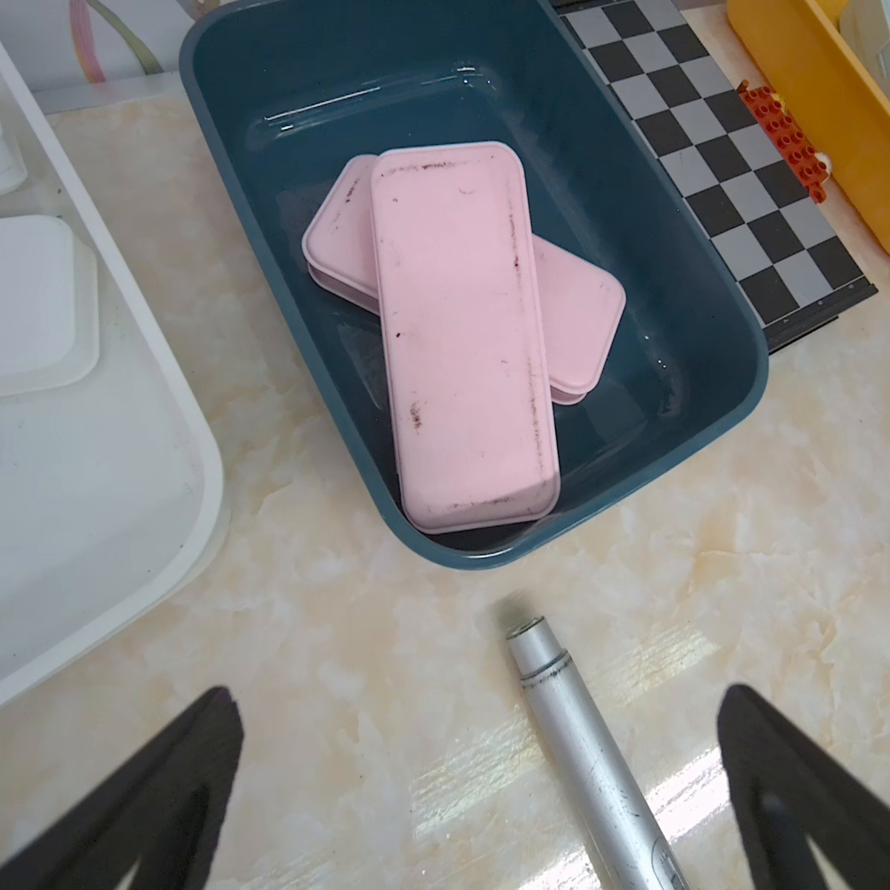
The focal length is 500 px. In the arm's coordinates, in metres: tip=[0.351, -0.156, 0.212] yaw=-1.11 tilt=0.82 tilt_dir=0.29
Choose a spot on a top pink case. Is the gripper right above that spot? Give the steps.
Top pink case: pixel (466, 366)
Where the gripper would land: (421, 653)
Gap right in the picture ~ 0.017 m
Gap up in the picture ~ 0.139 m
Picture right, in the arm's axes = (cos(yaw), sin(yaw)) = (cos(-1.11), sin(-1.11)) = (0.445, -0.896)
Picture up, in the arm's axes = (-sin(yaw), cos(yaw)) = (0.896, 0.445)
Move = gap right * picture right + gap up * picture up = 0.017 * (0.445, -0.896) + 0.139 * (0.896, 0.445) = (0.132, 0.047) m
Target = tip + move = (0.351, -0.156) + (0.132, 0.047) = (0.483, -0.109) m
Distance to move = sqrt(0.132**2 + 0.047**2) = 0.140 m
Lined up (within 0.02 m)? 0.140 >= 0.02, so no
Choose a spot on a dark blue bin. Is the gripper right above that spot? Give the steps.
Dark blue bin: pixel (318, 81)
Where the gripper would land: (421, 653)
Gap right in the picture ~ -0.086 m
Gap up in the picture ~ 0.354 m
Picture right, in the arm's axes = (cos(yaw), sin(yaw)) = (cos(-1.11), sin(-1.11)) = (0.445, -0.896)
Picture up, in the arm's axes = (-sin(yaw), cos(yaw)) = (0.896, 0.445)
Move = gap right * picture right + gap up * picture up = -0.086 * (0.445, -0.896) + 0.354 * (0.896, 0.445) = (0.279, 0.235) m
Target = tip + move = (0.351, -0.156) + (0.279, 0.235) = (0.630, 0.079) m
Distance to move = sqrt(0.279**2 + 0.235**2) = 0.365 m
Lined up (within 0.02 m)? 0.365 >= 0.02, so no
